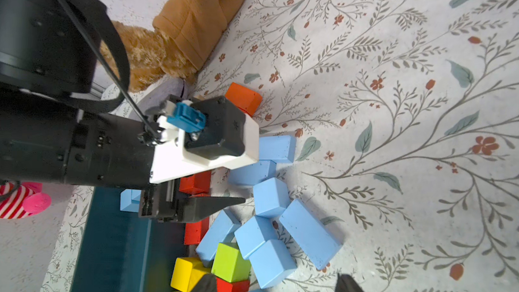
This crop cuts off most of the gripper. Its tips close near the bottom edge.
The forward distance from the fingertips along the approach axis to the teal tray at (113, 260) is 18 cm.
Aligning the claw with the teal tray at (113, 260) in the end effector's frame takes 26 cm left and 19 cm down.
